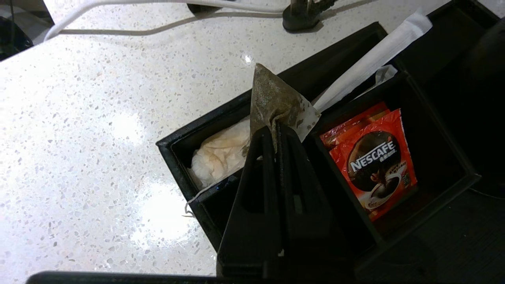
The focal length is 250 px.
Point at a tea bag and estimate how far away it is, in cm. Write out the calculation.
Location: (279, 105)
Edges: (260, 128), (291, 87)
Apparent span = sqrt((291 - 260)^2 + (128 - 87)^2) = 51 px
Actual span ≈ 2.7 cm
Depth = focal length * actual span / apparent span = 250 * 2.7 / 51 = 13.2 cm
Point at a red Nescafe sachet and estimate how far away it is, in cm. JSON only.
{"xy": [371, 156], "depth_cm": 17.9}
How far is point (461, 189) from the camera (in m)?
0.158
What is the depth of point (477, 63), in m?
0.181
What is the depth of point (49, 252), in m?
0.205
